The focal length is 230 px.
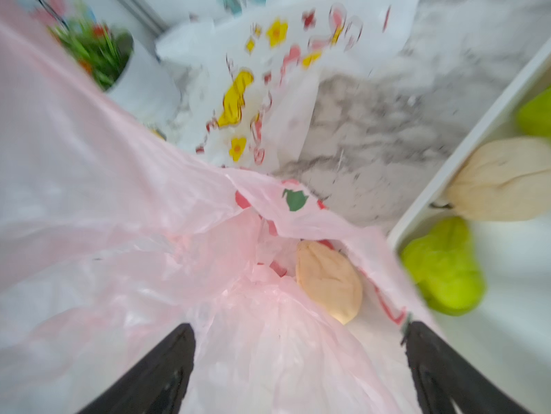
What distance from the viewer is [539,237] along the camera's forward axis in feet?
0.672

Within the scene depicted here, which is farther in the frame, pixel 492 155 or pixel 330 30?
pixel 330 30

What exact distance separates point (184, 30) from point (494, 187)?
528mm

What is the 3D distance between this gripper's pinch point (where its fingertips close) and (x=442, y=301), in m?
0.163

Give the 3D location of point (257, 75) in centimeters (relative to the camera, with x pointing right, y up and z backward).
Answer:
(-2.4, 17.5, -33.2)

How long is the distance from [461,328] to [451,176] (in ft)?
0.473

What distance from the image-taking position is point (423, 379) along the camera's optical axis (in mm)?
84

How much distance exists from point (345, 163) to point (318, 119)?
8.3cm

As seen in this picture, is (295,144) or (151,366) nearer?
(151,366)

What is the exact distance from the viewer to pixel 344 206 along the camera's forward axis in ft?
0.985

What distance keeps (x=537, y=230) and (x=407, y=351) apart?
0.769 ft

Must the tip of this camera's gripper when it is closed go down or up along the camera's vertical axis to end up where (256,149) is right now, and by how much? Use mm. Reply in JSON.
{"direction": "up", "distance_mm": 123}

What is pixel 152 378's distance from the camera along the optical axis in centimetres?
7.5

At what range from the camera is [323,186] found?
1.050 feet

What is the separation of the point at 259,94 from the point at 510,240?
12.76 inches

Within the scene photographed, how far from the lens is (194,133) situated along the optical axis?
381 mm

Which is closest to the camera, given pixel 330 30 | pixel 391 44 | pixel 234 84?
pixel 391 44

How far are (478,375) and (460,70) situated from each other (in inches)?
13.38

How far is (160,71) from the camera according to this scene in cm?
47.0

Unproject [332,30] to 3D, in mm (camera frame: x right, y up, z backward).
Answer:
(81, 231, -318)

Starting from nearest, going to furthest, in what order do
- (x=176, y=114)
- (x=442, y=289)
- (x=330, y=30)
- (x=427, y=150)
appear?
(x=442, y=289)
(x=427, y=150)
(x=330, y=30)
(x=176, y=114)

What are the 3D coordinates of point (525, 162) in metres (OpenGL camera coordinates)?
(0.205, 0.034, -0.172)

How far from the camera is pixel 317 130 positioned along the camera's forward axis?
34.4 cm

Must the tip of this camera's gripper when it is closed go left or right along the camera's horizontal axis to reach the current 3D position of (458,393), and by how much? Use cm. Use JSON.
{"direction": "right", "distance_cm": 4.5}

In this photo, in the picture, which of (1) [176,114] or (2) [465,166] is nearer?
(2) [465,166]

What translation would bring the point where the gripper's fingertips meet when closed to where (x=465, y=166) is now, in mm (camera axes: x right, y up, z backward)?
(169, 85, -106)

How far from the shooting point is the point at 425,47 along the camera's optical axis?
297 millimetres
